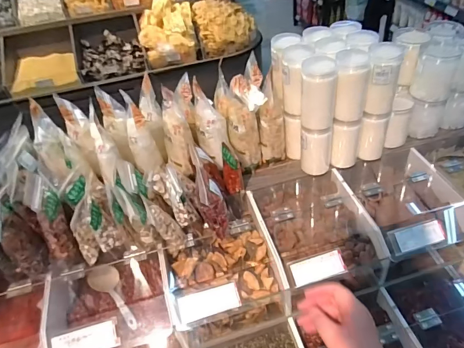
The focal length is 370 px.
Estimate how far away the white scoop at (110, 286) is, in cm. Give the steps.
Endpoints: (87, 274), (137, 327)
Actual size: about 13.9 cm
Apparent size = sqrt((137 - 87)^2 + (327 - 274)^2) = 73 px
Distance from the camera = focal length * actual size / apparent size = 370 * 13.9 / 73 = 70.5 cm
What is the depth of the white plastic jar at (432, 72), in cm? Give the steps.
Endpoints: (443, 42), (426, 103)
Actual size: about 13.3 cm
Apparent size = sqrt((443 - 426)^2 + (103 - 42)^2) = 63 px
Distance from the camera = focal length * actual size / apparent size = 370 * 13.3 / 63 = 78.1 cm
